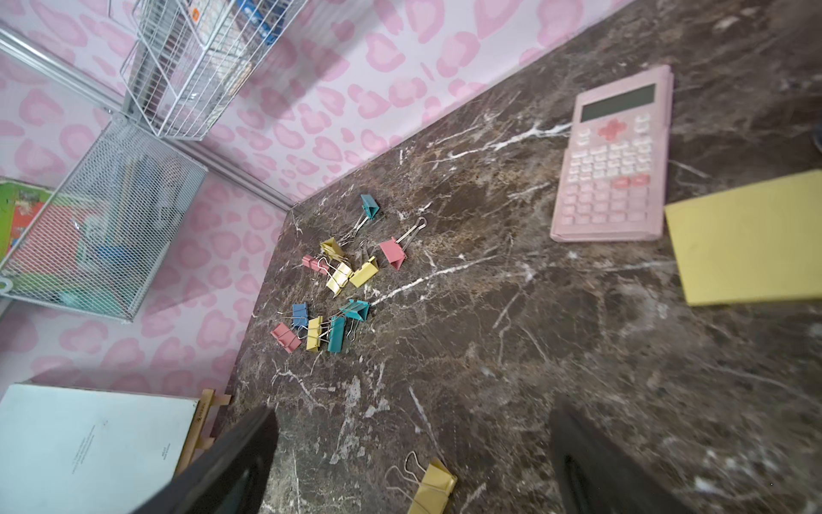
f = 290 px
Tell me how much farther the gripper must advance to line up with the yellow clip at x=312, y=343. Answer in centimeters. approx. 30.3 centimeters
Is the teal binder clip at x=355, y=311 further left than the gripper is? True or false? true
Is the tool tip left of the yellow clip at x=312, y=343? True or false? false
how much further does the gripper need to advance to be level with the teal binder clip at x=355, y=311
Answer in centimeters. approx. 29.2 centimeters
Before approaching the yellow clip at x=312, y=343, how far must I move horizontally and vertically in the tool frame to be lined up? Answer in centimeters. left by 16.0 centimeters, down by 24.3 centimeters
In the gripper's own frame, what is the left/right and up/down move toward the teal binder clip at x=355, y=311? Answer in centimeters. left by 8.2 centimeters, down by 17.3 centimeters
